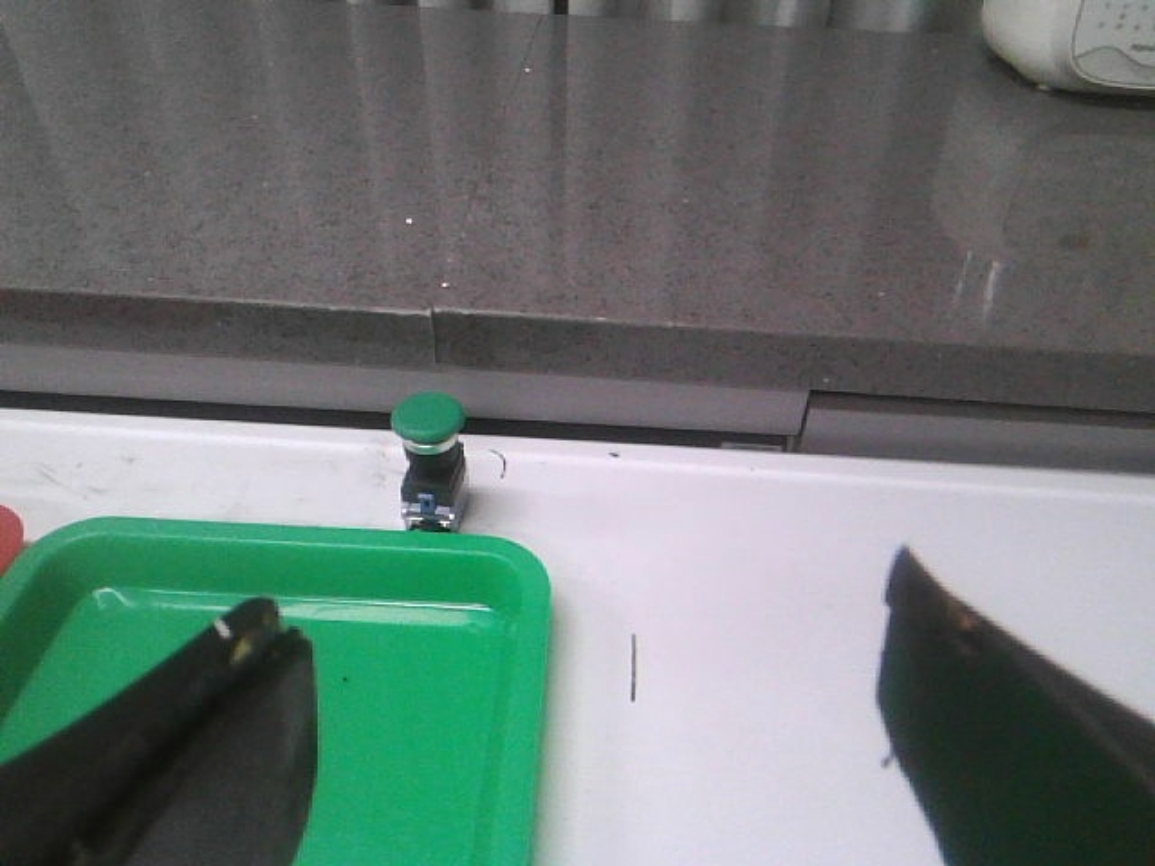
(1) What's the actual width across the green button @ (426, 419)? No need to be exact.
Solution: 0.04 m
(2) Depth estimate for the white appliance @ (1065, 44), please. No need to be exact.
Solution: 0.77 m
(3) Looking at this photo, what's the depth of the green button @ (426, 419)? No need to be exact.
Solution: 0.46 m
